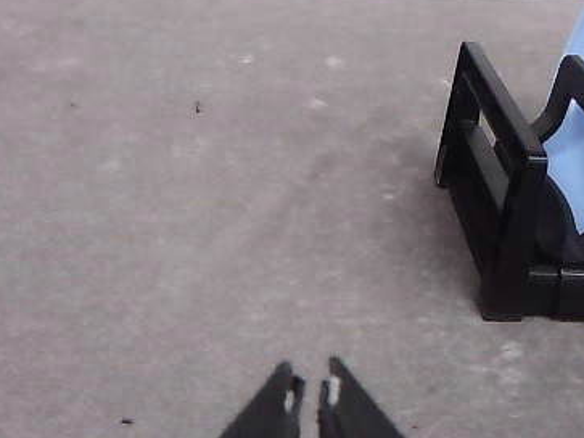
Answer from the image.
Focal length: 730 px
Judging by eye, the spot at (180, 23) is 0.589 meters from the camera.
Measured from the camera, the spot at (414, 334) is 0.301 meters away.
The vector from the spot at (161, 140) to the spot at (172, 157) has a length of 0.019 meters.
The spot at (285, 100) lies at roughly 0.479 meters from the camera.
From the lens, the spot at (172, 157) is about 0.410 meters away.
The camera's distance to the spot at (161, 140) comes out to 0.424 meters.
Seen from the camera, the spot at (320, 116) lies at a depth of 0.463 meters.
